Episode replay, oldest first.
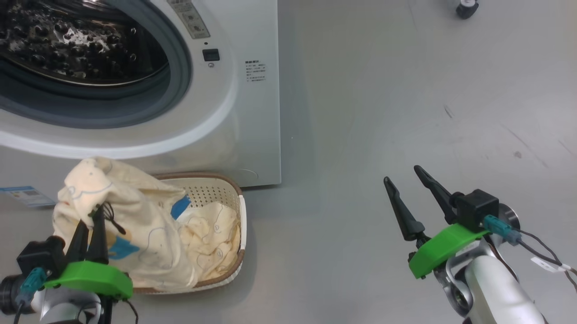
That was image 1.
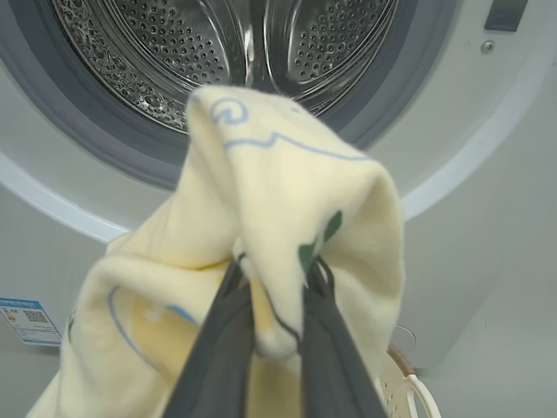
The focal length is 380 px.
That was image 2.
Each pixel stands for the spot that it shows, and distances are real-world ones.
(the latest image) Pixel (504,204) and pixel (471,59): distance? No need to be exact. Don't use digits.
one hundred thirty-six millimetres
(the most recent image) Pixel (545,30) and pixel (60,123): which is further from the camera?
pixel (60,123)
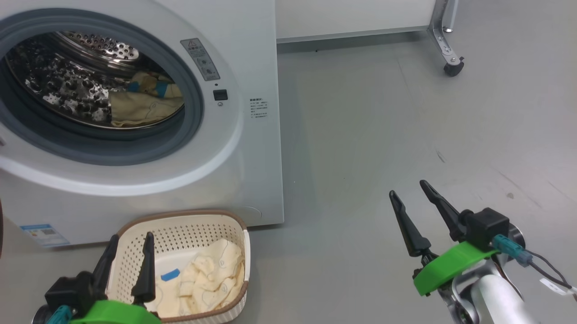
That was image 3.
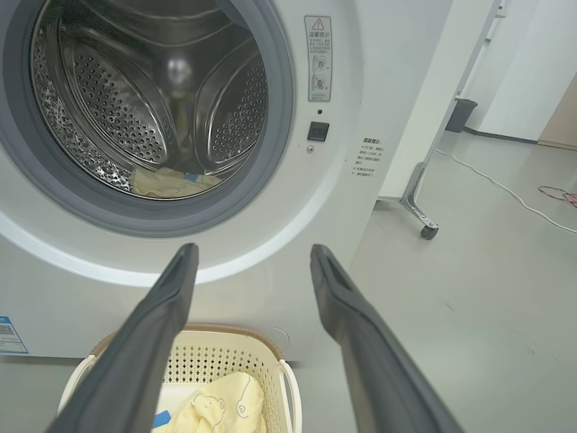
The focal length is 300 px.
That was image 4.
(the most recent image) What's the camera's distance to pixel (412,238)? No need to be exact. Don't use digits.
one thousand one hundred eighty millimetres
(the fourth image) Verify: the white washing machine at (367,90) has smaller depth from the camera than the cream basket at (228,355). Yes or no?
yes
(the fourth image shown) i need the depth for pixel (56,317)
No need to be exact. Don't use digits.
four hundred seventeen millimetres
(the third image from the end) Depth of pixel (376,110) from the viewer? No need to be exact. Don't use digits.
two hundred ninety millimetres
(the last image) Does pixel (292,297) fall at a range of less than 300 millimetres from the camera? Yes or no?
no
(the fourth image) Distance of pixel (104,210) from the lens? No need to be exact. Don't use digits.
three hundred sixty-one millimetres
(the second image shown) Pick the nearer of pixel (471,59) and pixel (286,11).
pixel (471,59)
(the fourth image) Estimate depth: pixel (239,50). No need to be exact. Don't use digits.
five hundred ninety-nine millimetres
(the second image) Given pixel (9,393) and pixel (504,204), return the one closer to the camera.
pixel (504,204)
